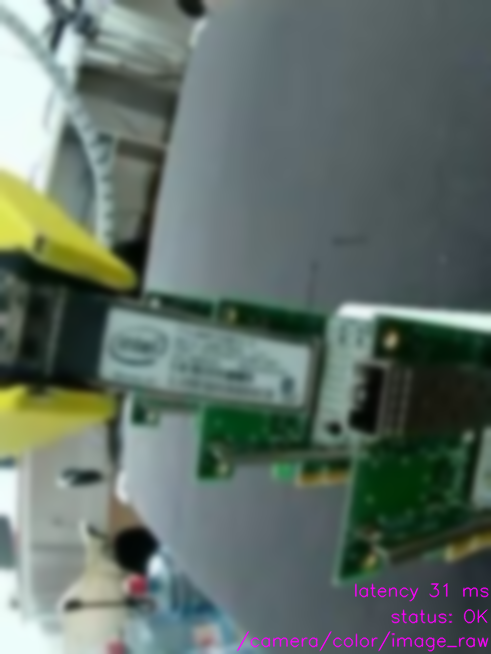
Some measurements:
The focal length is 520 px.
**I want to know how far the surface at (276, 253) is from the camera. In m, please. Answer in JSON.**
{"value_m": 0.429}

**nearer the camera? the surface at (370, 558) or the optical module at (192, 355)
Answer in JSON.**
{"value": "optical module at (192, 355)"}

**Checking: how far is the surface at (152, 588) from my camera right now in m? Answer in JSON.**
{"value_m": 1.508}

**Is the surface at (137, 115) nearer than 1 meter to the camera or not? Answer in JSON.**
{"value": false}

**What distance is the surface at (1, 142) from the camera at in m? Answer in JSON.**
{"value_m": 2.541}

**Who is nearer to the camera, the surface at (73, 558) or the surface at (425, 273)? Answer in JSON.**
{"value": "surface at (425, 273)"}

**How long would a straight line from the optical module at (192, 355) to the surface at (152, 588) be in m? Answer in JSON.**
{"value_m": 1.680}

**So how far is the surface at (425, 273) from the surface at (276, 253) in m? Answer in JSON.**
{"value_m": 0.163}

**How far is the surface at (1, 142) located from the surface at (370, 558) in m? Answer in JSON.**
{"value_m": 2.991}

